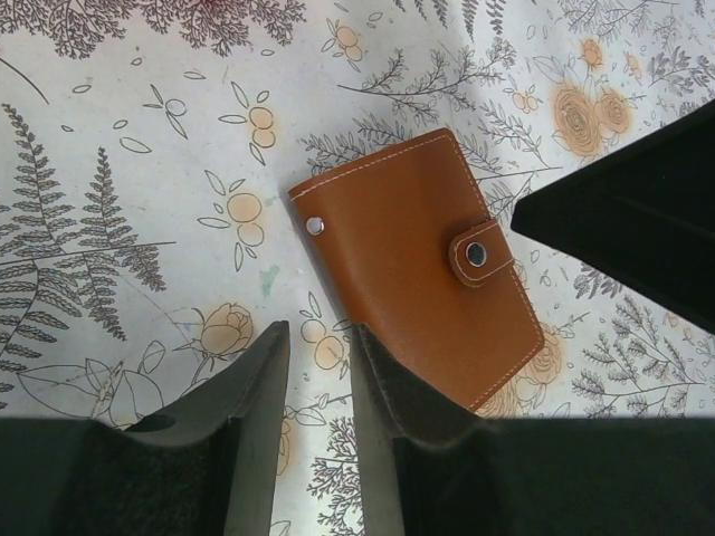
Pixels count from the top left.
the spot at pixel (339, 510) distance from lens (cm):
16.7
measured distance the spot at pixel (13, 218) to the spot at pixel (135, 28) (cm):
7.7
3D dist the spot at pixel (205, 159) to the spot at pixel (3, 209) (cm):
6.3
depth reading for the spot at pixel (334, 424) (cm):
17.2
the spot at pixel (205, 159) camera range (cm):
16.5
